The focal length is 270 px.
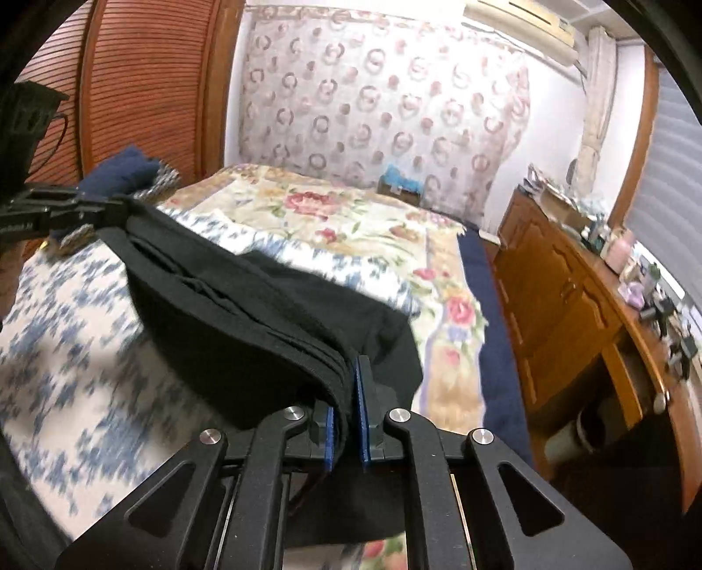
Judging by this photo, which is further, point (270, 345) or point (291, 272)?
point (291, 272)

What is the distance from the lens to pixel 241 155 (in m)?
2.08

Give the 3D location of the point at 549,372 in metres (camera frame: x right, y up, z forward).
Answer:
(0.942, -0.377, 0.938)

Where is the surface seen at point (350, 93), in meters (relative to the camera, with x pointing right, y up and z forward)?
(0.046, 1.461, 1.609)

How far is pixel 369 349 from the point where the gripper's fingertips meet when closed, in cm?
11.4

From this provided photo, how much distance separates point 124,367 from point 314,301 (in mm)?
210

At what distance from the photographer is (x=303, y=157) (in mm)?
2002

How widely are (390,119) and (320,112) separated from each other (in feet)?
1.75

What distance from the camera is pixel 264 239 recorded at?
399 millimetres

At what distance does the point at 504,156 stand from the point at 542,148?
36.9 centimetres

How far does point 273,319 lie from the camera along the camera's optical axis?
0.11 m

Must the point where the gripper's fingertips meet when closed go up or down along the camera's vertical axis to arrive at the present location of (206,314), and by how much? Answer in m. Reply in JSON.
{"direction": "up", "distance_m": 0.027}

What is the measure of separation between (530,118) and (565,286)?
1350 millimetres

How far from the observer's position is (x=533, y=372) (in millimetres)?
1067

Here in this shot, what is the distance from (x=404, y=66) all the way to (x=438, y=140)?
62.6 cm

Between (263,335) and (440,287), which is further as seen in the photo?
(440,287)

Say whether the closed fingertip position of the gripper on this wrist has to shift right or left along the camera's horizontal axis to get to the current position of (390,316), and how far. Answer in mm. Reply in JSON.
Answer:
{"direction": "right", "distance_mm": 47}

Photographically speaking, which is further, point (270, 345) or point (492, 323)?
point (492, 323)

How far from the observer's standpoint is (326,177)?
2077mm

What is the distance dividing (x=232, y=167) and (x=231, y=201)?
442 millimetres

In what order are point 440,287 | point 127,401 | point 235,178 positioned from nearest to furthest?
point 127,401 < point 440,287 < point 235,178

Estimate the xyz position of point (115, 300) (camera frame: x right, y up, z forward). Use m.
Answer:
(-0.286, -0.011, 0.248)

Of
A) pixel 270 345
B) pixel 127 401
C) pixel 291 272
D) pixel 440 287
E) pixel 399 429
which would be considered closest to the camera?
pixel 399 429

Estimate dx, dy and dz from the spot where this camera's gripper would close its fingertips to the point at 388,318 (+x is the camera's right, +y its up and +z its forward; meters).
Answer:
(0.044, 0.008, 0.145)

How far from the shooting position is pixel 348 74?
1518 mm

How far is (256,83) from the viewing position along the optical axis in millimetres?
1638

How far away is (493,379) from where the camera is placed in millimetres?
595
